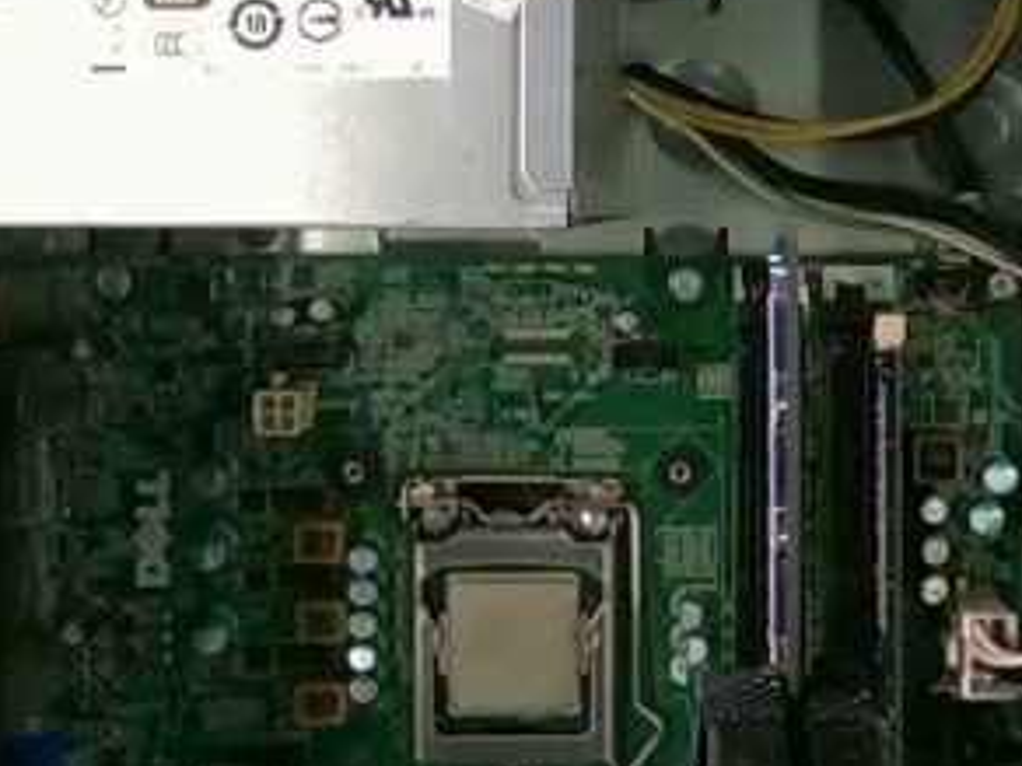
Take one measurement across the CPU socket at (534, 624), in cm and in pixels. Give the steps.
True size ≈ 4.5 cm
Edges: (414, 624), (614, 624)
Size in the image = 614 - 414 = 200 px
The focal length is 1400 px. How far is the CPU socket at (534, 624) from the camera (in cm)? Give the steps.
Depth = focal length · true size / size in the image = 1400 · 4.5 / 200 = 31.5 cm
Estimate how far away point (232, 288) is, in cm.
31.8
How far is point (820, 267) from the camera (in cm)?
31.9
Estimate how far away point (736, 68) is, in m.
0.33
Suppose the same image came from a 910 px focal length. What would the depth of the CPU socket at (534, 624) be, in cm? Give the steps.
Depth = focal length · true size / size in the image = 910 · 4.5 / 200 = 20.5 cm
